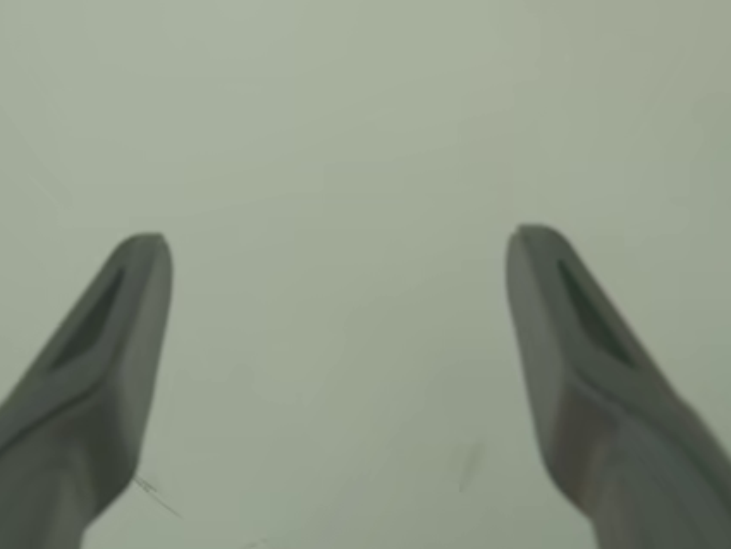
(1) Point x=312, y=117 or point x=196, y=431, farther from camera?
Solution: point x=196, y=431
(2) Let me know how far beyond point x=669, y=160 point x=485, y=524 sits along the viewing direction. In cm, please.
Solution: 16.5
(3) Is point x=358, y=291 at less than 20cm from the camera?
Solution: no
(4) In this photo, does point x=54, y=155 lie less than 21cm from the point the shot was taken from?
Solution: no
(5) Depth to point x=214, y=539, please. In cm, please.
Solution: 68.8
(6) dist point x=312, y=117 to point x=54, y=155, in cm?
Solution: 17.7
